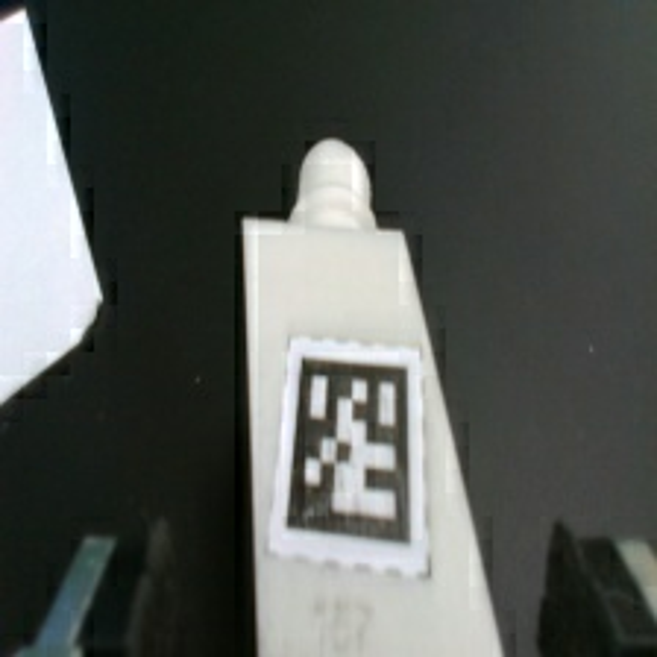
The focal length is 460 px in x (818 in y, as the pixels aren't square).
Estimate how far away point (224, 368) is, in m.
0.131
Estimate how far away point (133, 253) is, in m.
0.149
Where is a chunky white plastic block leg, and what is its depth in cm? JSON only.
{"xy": [365, 544], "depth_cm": 7.3}
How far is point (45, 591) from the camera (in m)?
0.108
